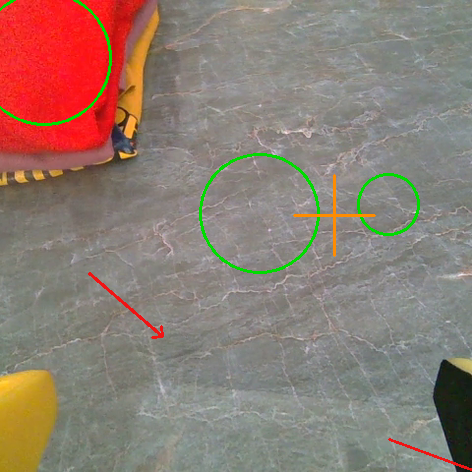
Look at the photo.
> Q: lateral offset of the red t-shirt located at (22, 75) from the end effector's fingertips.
11.1 centimetres left
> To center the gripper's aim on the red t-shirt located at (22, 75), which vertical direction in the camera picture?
up
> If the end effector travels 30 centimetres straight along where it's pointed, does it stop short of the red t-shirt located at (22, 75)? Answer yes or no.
no
